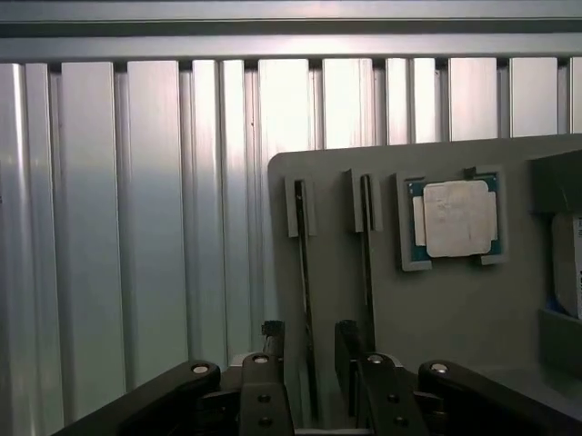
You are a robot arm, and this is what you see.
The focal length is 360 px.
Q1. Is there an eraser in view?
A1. nope

Q2. Camera-to-processor chip range, in centimeters? Number only.
A2. 20.4

Q3. how far away is the ram at 304,262 from the camera in this shot
(Unit: centimeters) Number only.
A3. 21.2

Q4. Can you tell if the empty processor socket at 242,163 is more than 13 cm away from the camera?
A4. no empty processor socket in this image

